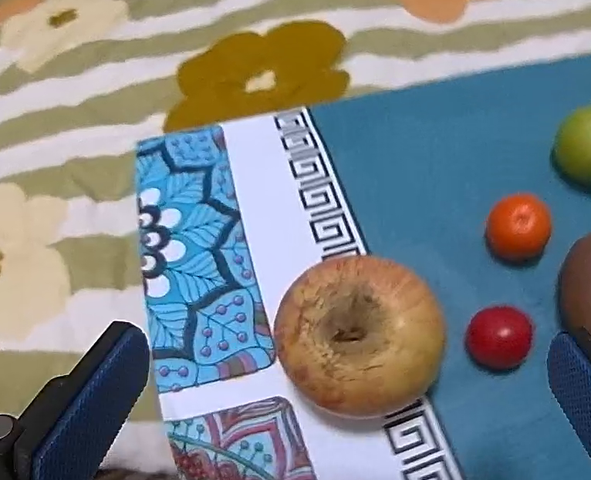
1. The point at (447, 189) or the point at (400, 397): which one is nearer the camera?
The point at (400, 397)
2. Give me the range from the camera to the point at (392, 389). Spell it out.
Eighteen centimetres
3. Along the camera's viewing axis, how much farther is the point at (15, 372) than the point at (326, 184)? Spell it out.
Thirteen centimetres
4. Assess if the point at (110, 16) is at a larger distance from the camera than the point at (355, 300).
Yes
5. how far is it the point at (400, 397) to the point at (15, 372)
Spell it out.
Forty-three centimetres
